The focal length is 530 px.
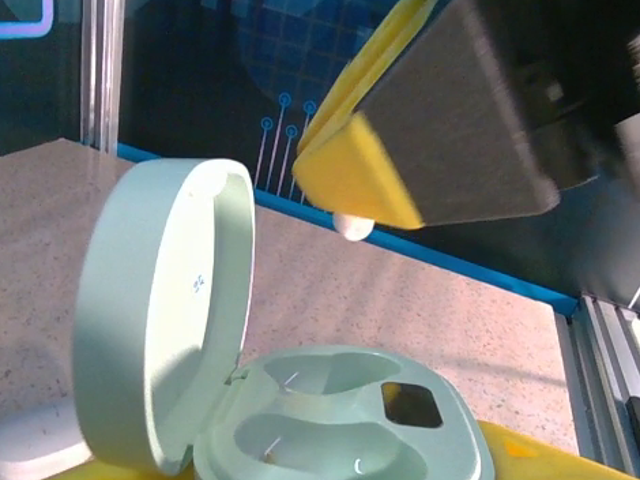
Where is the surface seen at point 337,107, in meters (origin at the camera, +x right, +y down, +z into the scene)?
(0.005, -0.040, 0.163)

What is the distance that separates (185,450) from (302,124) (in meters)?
0.684

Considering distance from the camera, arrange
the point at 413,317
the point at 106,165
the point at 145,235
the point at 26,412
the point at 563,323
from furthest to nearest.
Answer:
the point at 106,165 > the point at 563,323 > the point at 413,317 > the point at 26,412 > the point at 145,235

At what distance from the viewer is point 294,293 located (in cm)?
54.0

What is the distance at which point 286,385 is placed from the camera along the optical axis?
0.087 m

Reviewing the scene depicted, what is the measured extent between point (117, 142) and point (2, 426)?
0.595 m

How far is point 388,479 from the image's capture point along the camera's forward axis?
0.066 m

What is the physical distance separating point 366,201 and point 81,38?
28.85 inches

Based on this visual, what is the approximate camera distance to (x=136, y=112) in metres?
0.799

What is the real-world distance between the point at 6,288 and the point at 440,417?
46.9cm

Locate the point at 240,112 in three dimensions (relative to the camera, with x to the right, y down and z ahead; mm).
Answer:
(-110, -177, 748)

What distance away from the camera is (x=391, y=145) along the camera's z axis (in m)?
0.129

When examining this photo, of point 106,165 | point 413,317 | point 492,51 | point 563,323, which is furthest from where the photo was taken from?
point 106,165

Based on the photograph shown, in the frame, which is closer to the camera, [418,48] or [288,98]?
[418,48]

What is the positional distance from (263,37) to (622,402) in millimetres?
593

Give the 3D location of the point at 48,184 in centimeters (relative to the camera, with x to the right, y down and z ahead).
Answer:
(-31.8, -6.5, 63.0)

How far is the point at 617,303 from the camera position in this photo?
0.680 meters

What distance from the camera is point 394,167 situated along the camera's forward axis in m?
0.132

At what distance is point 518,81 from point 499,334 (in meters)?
0.477

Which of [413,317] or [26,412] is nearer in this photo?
[26,412]

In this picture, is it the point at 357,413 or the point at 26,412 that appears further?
the point at 26,412

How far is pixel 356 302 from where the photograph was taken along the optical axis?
0.553 metres

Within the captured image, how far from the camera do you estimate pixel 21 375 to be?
0.370 metres
